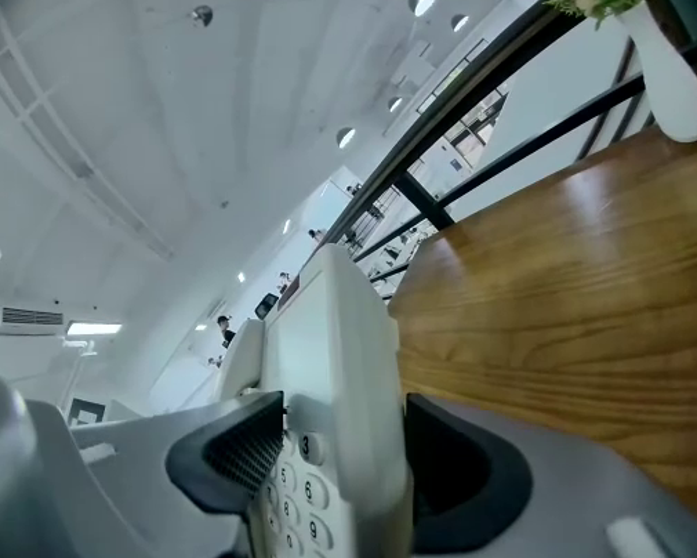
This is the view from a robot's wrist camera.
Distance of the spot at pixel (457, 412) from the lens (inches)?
Roughly 2.5 in from the viewpoint.
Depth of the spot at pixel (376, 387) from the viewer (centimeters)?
7.6 cm from the camera.
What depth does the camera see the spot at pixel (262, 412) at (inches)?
Depth: 2.7 in.
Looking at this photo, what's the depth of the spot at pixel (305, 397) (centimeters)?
Estimated at 8.5 cm.
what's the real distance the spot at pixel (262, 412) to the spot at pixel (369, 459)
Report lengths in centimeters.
It's about 4.5 cm.
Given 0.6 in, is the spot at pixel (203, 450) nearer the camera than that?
no
